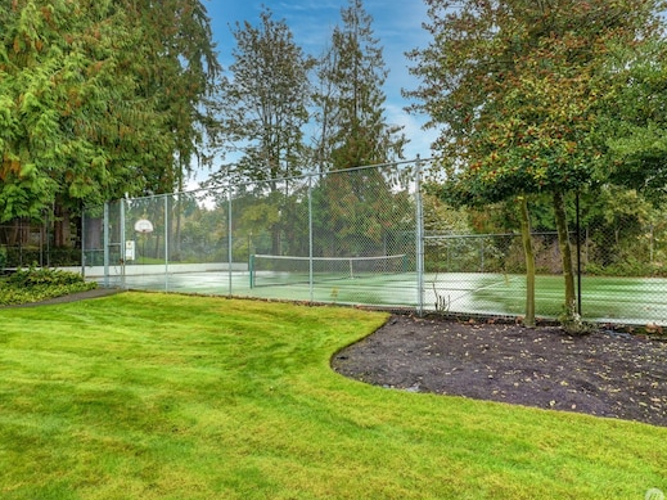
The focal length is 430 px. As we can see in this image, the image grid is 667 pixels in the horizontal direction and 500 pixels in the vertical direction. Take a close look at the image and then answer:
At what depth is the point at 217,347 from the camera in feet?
16.3

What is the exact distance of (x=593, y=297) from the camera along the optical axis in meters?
9.41

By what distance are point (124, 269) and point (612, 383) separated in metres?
10.1

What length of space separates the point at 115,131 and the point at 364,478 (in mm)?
13513

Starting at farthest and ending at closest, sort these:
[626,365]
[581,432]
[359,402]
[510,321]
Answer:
[510,321]
[626,365]
[359,402]
[581,432]

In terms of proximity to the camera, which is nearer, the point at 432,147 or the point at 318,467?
the point at 318,467

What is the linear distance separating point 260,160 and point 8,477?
790 inches

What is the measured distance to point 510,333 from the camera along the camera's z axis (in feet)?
17.6

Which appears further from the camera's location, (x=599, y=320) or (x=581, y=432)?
(x=599, y=320)

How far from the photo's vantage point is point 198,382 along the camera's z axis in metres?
3.68

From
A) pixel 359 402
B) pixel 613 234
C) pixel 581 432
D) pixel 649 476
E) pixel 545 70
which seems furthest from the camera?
pixel 613 234

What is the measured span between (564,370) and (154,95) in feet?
55.4

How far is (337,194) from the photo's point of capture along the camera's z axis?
12.1m

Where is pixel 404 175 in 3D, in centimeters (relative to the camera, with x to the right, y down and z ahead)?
(127, -134, 769)

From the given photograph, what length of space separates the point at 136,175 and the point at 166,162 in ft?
4.71

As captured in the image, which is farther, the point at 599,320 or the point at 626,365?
the point at 599,320

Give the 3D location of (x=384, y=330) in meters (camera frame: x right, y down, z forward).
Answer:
(0.69, 1.10, 5.80)

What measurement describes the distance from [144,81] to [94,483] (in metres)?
17.2

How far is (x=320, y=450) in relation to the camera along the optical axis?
2.49 metres

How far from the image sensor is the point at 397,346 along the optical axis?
4990 mm

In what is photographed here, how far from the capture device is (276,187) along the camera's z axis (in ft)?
36.3

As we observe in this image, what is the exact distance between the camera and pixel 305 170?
21.2 metres

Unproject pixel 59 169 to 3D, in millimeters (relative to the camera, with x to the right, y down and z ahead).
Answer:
(-5789, -1713, 8948)
